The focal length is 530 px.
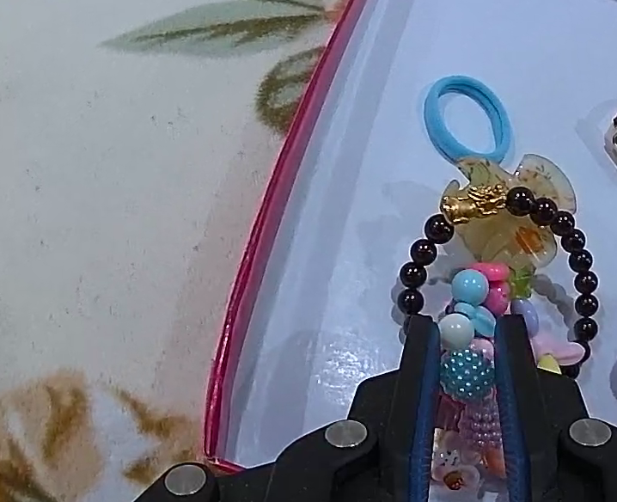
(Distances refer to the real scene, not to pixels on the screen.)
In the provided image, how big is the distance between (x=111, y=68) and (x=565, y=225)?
183 millimetres

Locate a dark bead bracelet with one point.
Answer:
(578,246)

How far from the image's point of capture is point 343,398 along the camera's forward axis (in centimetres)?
14.3

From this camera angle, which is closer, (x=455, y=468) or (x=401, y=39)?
(x=455, y=468)

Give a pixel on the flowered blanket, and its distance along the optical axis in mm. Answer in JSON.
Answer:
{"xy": [71, 126], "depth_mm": 189}

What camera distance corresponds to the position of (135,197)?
172 mm

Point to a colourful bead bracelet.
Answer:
[462,370]

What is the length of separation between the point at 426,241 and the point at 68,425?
11.9cm

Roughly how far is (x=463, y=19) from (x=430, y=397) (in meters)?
0.193

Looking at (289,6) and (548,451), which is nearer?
(548,451)

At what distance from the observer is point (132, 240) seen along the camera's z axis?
0.541ft

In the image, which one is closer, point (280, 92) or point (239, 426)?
point (239, 426)

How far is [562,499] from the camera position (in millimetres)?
65

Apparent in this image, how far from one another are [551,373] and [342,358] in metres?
0.069

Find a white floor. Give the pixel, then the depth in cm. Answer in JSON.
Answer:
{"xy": [543, 21], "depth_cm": 22.8}

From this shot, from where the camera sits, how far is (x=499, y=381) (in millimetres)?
98

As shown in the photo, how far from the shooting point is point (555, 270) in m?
0.164

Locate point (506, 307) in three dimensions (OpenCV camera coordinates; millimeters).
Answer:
(52, 16, 134)

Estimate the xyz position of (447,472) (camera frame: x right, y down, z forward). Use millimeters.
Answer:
(32, 57, 124)

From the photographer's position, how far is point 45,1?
0.235 metres

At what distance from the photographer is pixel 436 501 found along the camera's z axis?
128mm

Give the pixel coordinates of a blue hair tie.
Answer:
(462, 118)
